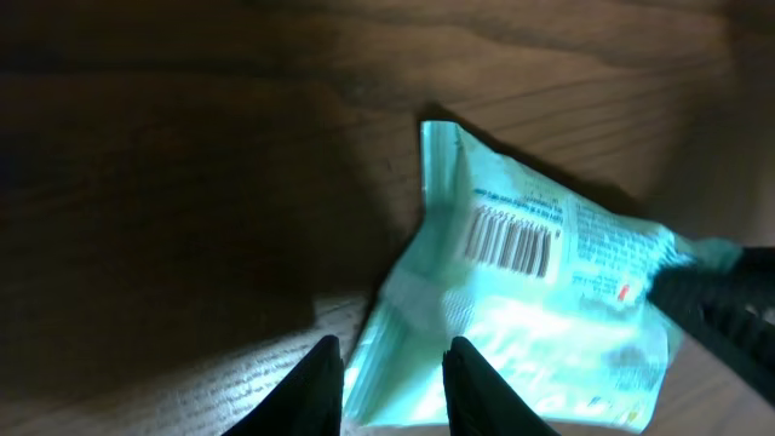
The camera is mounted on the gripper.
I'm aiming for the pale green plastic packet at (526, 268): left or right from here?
right

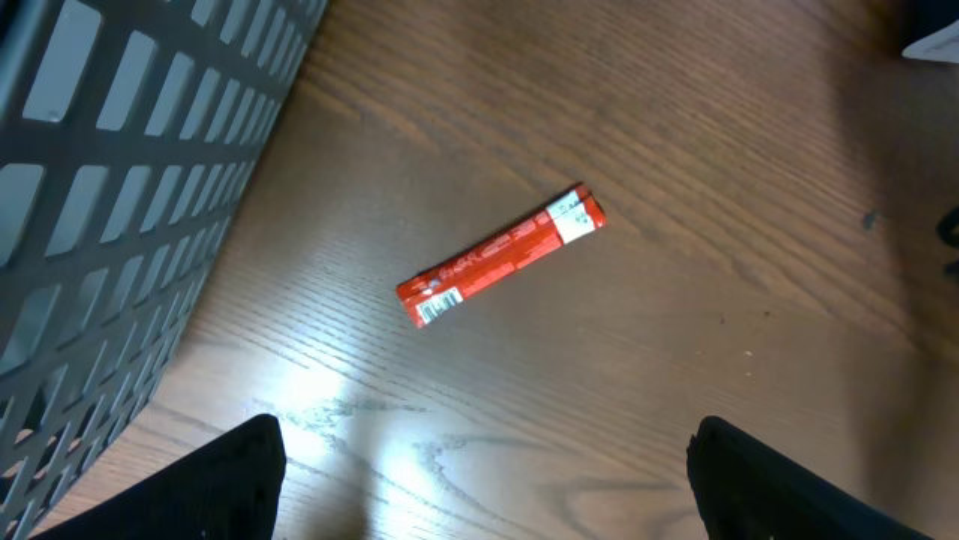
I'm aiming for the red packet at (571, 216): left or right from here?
right

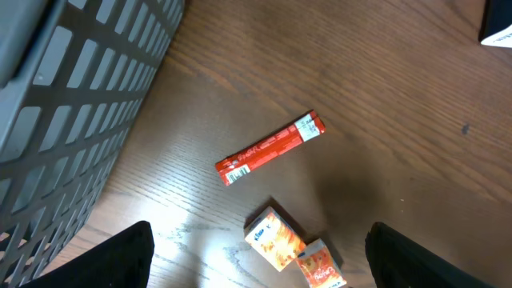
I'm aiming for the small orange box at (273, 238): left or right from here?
right

